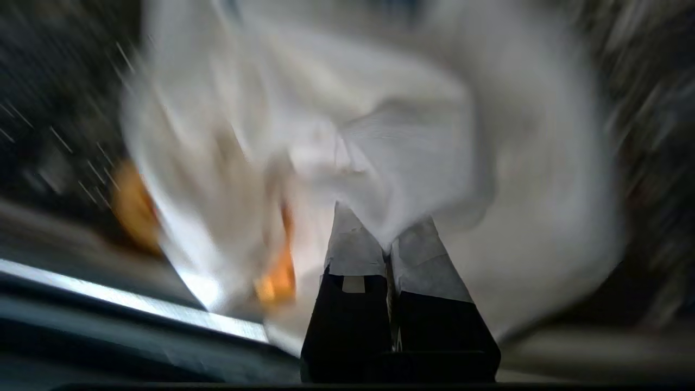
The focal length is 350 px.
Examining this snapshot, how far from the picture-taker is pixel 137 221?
210 mm

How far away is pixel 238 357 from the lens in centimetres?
18.3

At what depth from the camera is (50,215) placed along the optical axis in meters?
0.189

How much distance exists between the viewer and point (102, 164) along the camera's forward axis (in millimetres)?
216

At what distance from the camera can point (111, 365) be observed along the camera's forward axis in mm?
179

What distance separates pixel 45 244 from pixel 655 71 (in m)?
0.321

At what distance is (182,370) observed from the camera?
184 millimetres

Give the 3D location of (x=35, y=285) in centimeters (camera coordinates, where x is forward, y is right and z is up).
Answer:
(17.5, -15.8, -4.6)

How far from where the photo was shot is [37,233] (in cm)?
18.2

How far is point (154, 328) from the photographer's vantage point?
7.31 inches

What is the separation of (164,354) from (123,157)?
0.407 ft

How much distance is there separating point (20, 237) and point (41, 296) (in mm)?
33

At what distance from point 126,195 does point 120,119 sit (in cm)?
5.2

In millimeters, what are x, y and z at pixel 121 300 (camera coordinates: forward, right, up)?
(185, -121, -56)

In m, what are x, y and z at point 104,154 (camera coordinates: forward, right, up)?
(0.218, -0.153, 0.025)

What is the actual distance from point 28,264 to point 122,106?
0.358 ft

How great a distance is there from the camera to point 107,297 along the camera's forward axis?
184 millimetres
